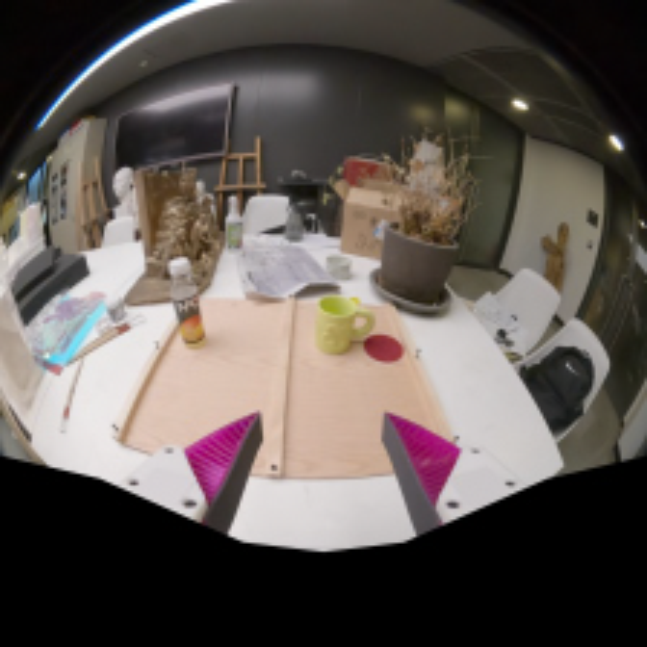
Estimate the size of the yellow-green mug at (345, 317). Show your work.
Actual span ≈ 10.8 cm
Edge pixels: (345, 298), (345, 350)
Span in the image = 350 - 298 = 52 px
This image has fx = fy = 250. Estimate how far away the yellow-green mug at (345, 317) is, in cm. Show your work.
Depth = focal length · actual span / span in the image = 250 · 10.8 / 52 = 51.9 cm
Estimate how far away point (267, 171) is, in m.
2.18
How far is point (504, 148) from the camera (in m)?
2.22
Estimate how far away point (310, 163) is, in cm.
218.9
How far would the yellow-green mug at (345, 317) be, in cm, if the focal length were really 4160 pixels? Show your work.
Depth = focal length · actual span / span in the image = 4160 · 10.8 / 52 = 864.0 cm
